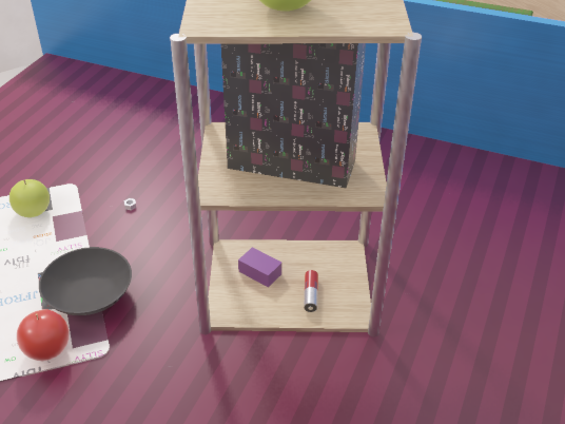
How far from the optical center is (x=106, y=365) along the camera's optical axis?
103.5 cm

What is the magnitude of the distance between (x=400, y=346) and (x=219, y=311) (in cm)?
27.0

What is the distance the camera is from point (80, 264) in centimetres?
116.5

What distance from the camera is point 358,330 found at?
3.564 feet

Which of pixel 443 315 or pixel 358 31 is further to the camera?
pixel 443 315

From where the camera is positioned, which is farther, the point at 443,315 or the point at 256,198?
the point at 443,315

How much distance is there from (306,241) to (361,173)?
27.0 cm

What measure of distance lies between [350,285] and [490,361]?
0.234 metres

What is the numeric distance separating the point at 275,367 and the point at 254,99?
1.250ft

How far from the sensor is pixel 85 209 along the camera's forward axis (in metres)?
1.298

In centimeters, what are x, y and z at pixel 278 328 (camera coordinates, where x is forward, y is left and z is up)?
(108.4, 0.6, -17.2)

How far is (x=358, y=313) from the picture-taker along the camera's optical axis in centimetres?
110.6

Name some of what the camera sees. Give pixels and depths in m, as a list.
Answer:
- block (259,267): 1.142 m
- bowl (85,281): 1.153 m

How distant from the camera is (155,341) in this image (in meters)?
1.070

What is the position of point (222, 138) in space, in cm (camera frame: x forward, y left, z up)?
(104.6, 8.5, 10.4)

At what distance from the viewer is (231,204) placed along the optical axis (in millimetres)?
935

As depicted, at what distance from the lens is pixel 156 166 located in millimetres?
1397
